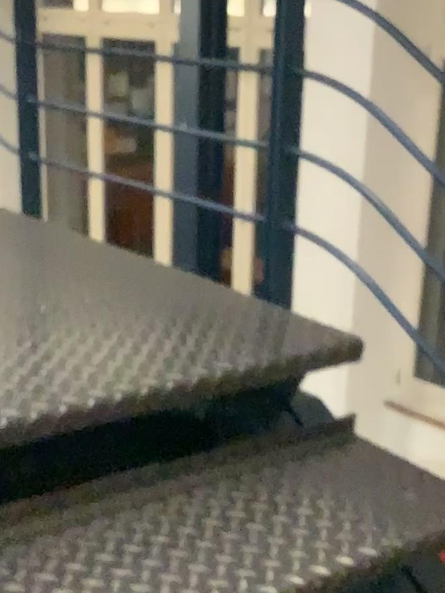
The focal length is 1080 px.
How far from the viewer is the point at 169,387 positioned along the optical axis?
155cm

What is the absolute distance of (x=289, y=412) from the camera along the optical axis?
180 cm

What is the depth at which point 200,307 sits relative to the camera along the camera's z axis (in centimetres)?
187

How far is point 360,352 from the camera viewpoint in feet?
6.02

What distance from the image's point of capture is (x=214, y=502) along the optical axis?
61.7 inches

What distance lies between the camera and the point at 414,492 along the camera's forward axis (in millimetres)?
1602

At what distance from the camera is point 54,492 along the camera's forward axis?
1.62 m

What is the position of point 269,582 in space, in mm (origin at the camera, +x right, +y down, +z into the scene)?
(61, 367, 1366)

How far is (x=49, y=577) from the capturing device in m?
1.33

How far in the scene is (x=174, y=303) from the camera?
6.23 feet
